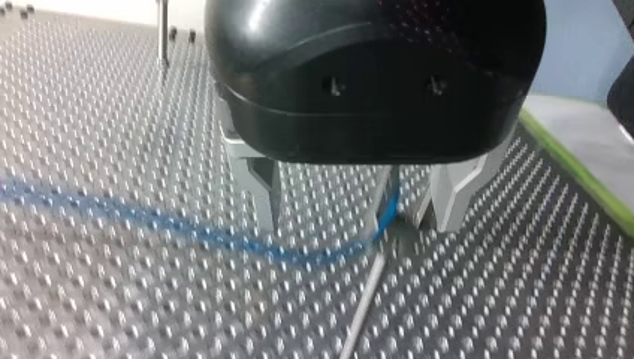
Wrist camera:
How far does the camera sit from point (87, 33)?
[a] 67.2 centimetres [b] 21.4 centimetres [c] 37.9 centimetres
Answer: a
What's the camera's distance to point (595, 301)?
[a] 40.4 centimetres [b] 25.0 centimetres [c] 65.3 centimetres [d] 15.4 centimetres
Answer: a
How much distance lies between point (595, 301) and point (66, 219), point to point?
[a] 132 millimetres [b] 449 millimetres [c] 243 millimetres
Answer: b
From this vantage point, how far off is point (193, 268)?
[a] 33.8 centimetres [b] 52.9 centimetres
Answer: a
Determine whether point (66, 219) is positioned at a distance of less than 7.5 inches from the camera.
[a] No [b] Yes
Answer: a
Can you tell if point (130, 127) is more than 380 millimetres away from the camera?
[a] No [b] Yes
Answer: b
